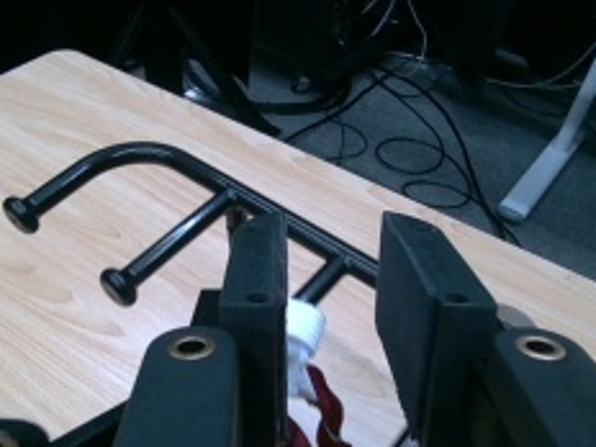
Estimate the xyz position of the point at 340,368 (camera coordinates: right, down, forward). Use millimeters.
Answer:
(27, 92, 351)

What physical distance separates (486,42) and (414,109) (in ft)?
1.032

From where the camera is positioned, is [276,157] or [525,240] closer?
[276,157]

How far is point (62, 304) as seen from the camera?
379 mm

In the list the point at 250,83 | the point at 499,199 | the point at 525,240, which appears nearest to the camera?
the point at 525,240

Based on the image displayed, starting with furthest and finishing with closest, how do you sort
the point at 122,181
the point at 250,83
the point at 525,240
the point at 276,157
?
1. the point at 250,83
2. the point at 525,240
3. the point at 276,157
4. the point at 122,181

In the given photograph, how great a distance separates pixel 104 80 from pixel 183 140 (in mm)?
141

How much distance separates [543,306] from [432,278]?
35.5 cm

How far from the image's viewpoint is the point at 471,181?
1511 mm

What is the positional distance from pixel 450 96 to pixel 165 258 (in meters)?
1.781

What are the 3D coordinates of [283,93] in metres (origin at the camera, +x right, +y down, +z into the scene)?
(-0.044, -0.396, 1.725)

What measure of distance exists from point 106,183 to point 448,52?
1.508 metres

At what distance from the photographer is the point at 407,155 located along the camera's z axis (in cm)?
158.0

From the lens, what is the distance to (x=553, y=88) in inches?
70.24

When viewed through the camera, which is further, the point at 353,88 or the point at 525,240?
the point at 353,88

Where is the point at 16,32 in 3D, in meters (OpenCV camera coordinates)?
(-0.662, -0.450, 1.308)

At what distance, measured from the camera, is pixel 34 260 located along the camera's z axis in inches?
15.96

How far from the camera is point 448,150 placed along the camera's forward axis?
1.606 metres

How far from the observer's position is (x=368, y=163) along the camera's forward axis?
1548 mm

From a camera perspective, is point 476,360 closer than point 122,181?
Yes

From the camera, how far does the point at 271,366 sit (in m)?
0.076

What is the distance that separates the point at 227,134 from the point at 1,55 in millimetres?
1040

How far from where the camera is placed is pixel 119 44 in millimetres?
1468
